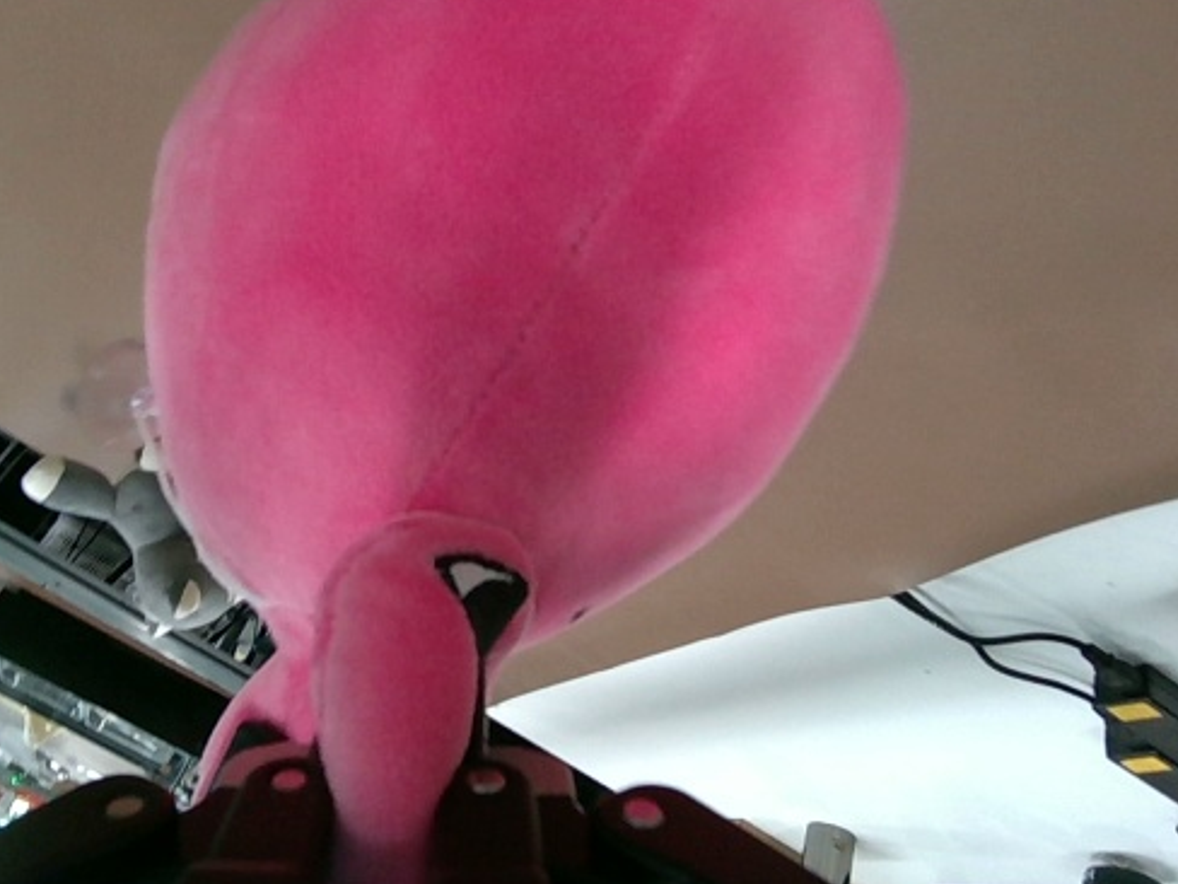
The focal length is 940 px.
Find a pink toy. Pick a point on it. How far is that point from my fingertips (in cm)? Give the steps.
Where the fingertips would meet: at (412, 753), depth ≈ 16.4 cm
Pink toy: at (525, 206), depth ≈ 17.4 cm
Forward = object depth − fingertip depth = 17.4 − 16.4 = 1.0 cm
Right of the fingertips ≈ 2.0 cm
Down from the fingertips ≈ -9.8 cm
Straight-line distance = √(forward² + right² + down²) = √(1.0² + 2.0² + (-9.8)²) = 10.1 cm
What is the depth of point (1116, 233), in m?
0.43
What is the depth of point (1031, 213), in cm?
44.2
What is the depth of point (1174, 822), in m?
0.83
